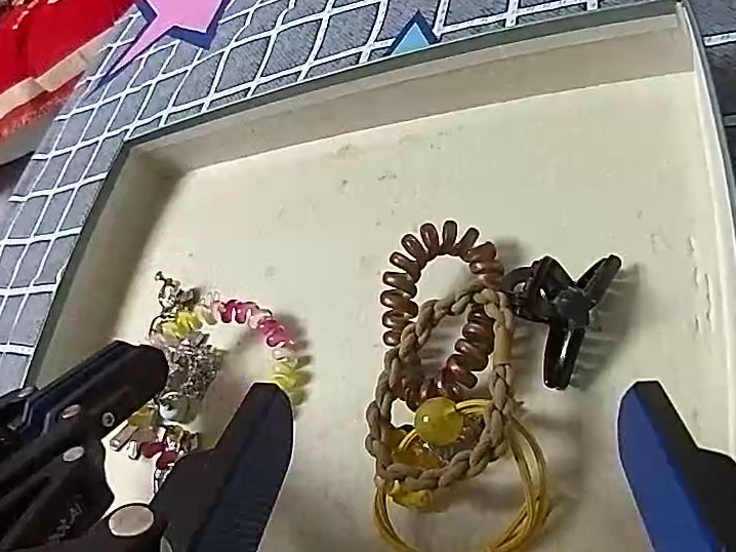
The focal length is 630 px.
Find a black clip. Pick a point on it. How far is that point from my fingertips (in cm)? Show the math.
Where the fingertips would meet: pixel (458, 411), depth ≈ 12.9 cm
Black clip: pixel (540, 292), depth ≈ 17.8 cm
Ahead = object depth − fingertip depth = 17.8 − 12.9 = 4.9 cm
Right of the fingertips ≈ 2.4 cm
Down from the fingertips ≈ -2.1 cm
Straight-line distance = √(ahead² + right² + down²) = √(4.9² + 2.4² + (-2.1)²) = 5.8 cm
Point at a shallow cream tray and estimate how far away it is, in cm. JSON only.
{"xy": [574, 140], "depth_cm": 22.8}
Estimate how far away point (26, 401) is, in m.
0.180
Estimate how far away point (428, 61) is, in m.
0.242
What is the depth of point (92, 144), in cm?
41.9
